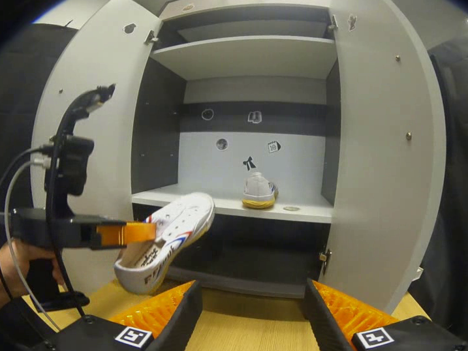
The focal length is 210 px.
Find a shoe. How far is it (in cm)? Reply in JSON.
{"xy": [261, 190], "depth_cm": 40.9}
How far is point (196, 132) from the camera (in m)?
0.650
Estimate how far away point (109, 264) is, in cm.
37.3
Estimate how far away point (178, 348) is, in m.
0.074
